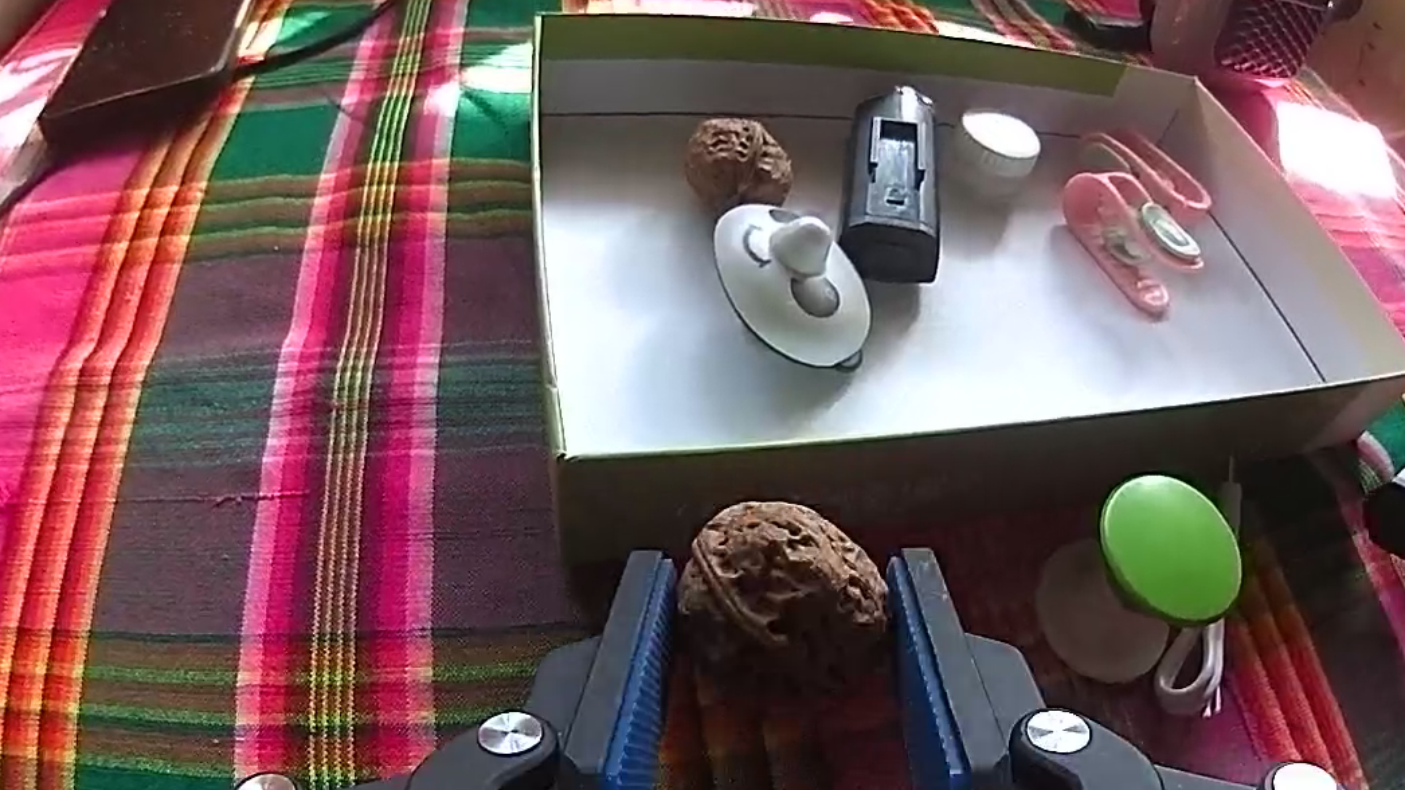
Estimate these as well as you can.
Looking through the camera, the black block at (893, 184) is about 0.21 m away.
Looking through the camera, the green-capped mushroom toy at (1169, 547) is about 0.14 m away.
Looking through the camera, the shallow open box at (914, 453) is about 0.14 m away.
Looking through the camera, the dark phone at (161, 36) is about 0.22 m away.
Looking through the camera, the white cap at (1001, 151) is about 0.24 m away.
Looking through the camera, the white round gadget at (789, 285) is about 0.18 m away.
